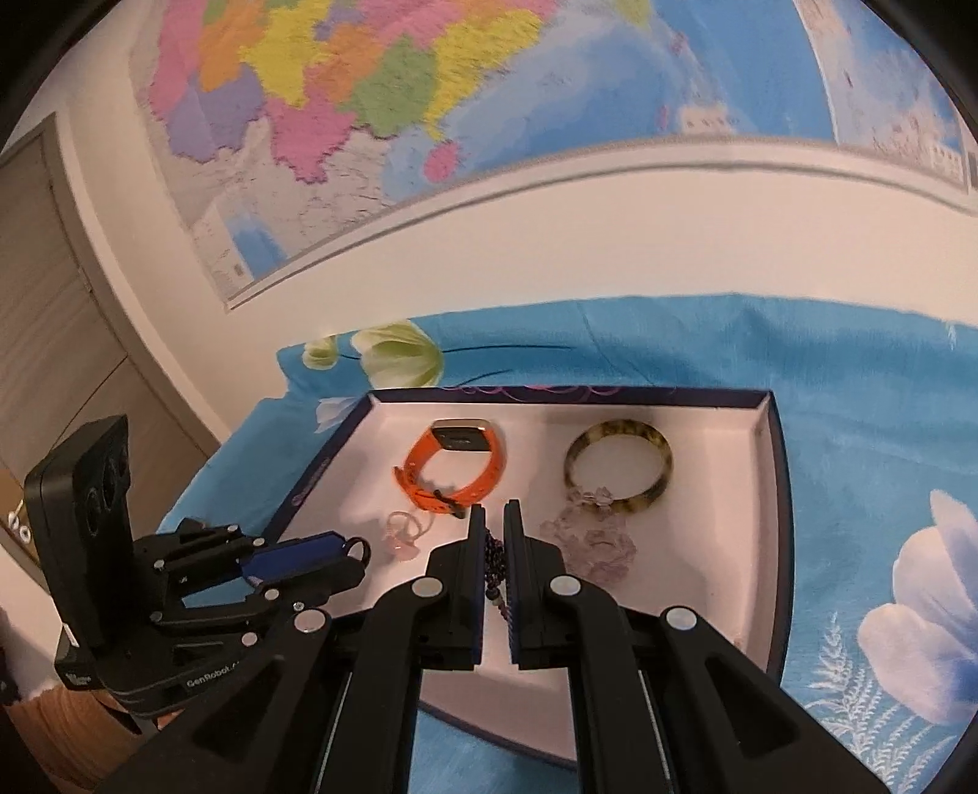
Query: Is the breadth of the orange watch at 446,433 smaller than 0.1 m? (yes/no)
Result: Yes
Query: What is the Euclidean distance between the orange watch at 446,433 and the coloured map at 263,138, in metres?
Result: 0.367 m
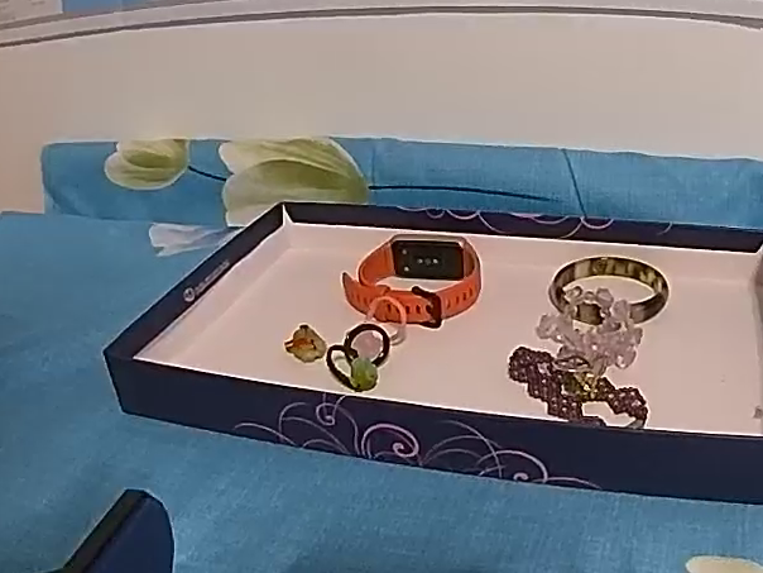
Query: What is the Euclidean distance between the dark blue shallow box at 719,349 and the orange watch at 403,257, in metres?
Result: 0.179 m
